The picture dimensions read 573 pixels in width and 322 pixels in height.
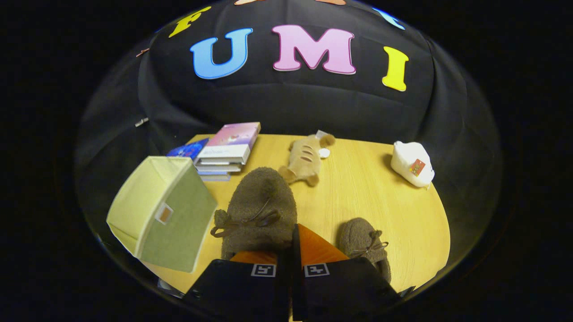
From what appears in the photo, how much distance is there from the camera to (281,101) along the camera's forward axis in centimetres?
59.0

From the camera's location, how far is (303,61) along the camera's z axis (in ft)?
1.45

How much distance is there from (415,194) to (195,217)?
619 mm

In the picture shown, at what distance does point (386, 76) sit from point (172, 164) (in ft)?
2.83

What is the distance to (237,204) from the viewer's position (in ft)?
0.44

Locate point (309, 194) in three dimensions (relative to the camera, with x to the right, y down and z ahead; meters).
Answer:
(0.048, 0.086, 0.384)

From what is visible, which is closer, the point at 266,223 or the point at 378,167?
the point at 266,223

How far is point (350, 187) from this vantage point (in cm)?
39.5

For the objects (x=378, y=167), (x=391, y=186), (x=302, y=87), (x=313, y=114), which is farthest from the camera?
(x=313, y=114)

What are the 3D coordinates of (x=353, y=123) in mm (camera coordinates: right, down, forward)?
(300, -239, 630)

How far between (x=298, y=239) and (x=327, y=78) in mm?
639

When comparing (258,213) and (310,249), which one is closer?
(310,249)

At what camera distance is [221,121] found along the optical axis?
69.3cm

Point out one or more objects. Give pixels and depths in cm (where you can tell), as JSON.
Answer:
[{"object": "plush toy", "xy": [306, 158], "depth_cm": 40.7}, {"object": "storage box", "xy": [161, 214]}, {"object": "white pouch", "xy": [412, 163], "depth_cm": 33.3}]

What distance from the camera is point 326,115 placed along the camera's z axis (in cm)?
61.9

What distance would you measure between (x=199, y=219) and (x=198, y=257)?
0.381 feet

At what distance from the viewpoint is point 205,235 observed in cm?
28.1

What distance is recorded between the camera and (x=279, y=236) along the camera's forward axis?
10.6cm
